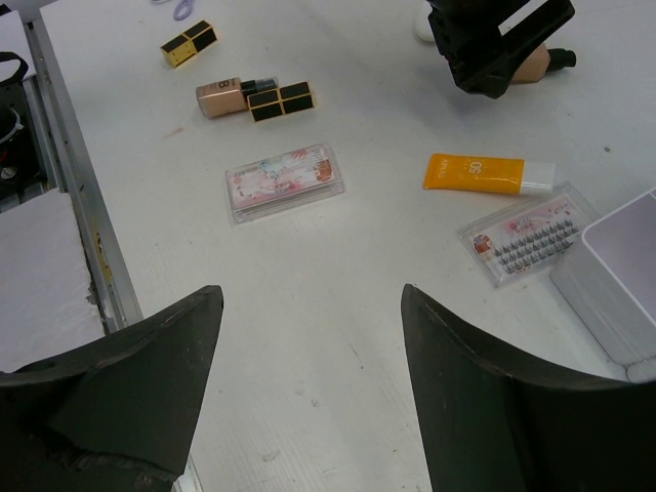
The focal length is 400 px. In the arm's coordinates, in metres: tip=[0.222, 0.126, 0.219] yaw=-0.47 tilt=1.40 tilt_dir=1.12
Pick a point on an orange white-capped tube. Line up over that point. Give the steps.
Orange white-capped tube: at (493, 174)
Spot straight below the gripper: (345, 393)
Error right in the picture ≈ 0.146 m
Error up in the picture ≈ 0.192 m
Picture right, in the arm's axes = (cos(yaw), sin(yaw)) = (cos(-0.47), sin(-0.47)) = (0.892, -0.453)
Picture up, in the arm's axes = (-sin(yaw), cos(yaw)) = (0.453, 0.892)
Move = error right × picture right + error up × picture up = 0.146 × (0.892, -0.453) + 0.192 × (0.453, 0.892) = (0.217, 0.105) m
New position = tip + move = (0.222, 0.126) + (0.217, 0.105) = (0.439, 0.231) m
Distance to move = √(0.217² + 0.105²) = 0.241 m
Already lined up (within 0.02 m)? 0.241 ≥ 0.02, so no
